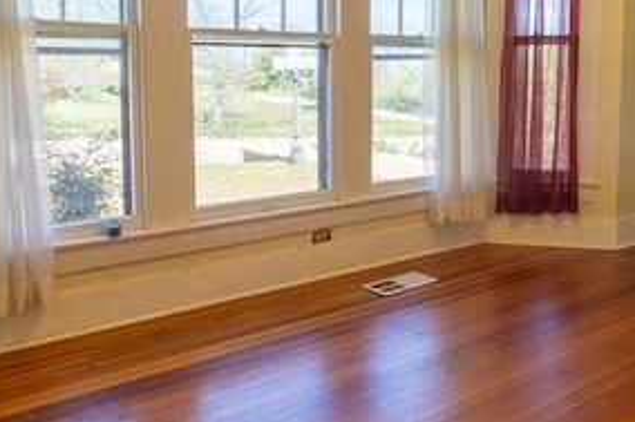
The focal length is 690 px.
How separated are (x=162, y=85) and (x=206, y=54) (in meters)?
0.31

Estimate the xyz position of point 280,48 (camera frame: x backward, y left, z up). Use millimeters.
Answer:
(-3548, 192, 863)

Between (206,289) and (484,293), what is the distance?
141 cm

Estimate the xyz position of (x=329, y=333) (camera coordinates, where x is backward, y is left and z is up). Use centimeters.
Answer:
(-309, -6, -52)

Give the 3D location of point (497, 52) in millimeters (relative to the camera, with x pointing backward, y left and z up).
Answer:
(-4362, -1172, 1038)

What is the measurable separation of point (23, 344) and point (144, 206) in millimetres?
747

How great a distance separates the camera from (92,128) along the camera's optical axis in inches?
120

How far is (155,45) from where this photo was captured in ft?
10.1

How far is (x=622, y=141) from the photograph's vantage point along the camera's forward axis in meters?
4.33

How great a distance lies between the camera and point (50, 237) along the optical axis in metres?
2.83

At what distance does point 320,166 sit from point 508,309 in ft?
4.08

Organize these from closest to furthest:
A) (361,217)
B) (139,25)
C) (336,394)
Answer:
(336,394)
(139,25)
(361,217)

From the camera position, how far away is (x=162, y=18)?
3.07 m

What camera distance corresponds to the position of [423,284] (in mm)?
3770

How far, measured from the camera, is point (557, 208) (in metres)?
4.40

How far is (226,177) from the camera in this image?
11.5 feet

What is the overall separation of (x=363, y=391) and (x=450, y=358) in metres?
0.47

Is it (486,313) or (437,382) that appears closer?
(437,382)

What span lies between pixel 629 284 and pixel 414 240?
1224 millimetres

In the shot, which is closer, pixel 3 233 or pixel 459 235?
pixel 3 233

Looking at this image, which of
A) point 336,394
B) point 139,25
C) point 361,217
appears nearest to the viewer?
point 336,394

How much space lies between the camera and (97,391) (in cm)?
256

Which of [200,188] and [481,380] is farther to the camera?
[200,188]
